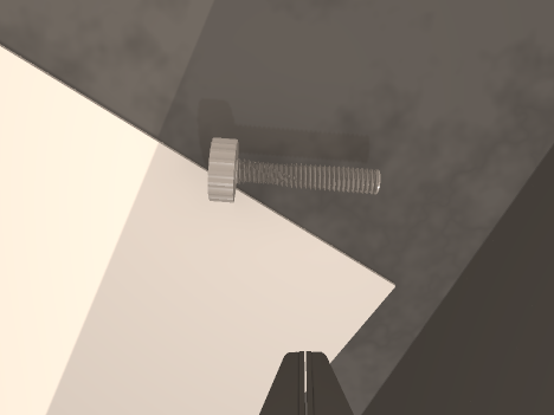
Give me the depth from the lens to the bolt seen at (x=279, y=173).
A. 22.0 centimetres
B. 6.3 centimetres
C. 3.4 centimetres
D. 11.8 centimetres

A. 22.0 centimetres

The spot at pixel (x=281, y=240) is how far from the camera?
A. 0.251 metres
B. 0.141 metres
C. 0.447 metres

A. 0.251 metres

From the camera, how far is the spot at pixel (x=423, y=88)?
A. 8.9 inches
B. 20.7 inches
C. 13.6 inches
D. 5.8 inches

A. 8.9 inches

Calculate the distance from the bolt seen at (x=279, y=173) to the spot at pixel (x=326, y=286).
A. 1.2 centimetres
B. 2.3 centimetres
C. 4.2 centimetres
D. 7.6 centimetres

D. 7.6 centimetres

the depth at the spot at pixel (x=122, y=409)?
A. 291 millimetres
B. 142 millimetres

A. 291 millimetres

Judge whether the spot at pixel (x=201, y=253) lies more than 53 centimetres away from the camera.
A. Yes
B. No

B. No

